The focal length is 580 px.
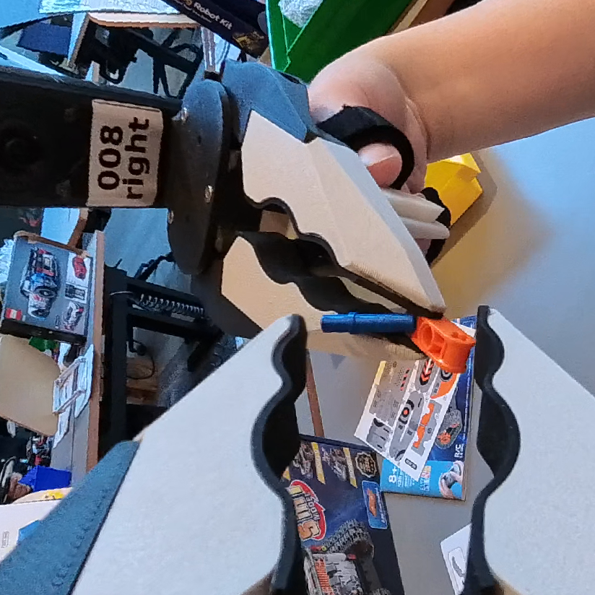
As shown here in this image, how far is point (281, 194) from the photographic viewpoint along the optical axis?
0.18 metres

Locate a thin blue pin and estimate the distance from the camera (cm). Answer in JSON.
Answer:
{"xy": [367, 323], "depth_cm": 14.6}

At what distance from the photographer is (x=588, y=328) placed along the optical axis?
0.46 metres

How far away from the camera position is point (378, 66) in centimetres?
26.3

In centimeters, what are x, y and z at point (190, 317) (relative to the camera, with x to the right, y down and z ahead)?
(-47.6, 12.7, 293.1)

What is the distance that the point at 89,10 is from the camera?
4.196 ft

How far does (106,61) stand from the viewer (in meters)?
4.80

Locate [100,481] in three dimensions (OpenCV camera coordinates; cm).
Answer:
(-2.8, 2.8, 8.9)

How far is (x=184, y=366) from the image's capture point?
326.1cm

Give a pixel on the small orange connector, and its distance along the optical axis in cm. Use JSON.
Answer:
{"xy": [443, 341], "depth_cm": 13.3}

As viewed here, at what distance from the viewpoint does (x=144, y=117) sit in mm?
250

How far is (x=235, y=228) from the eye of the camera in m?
0.23
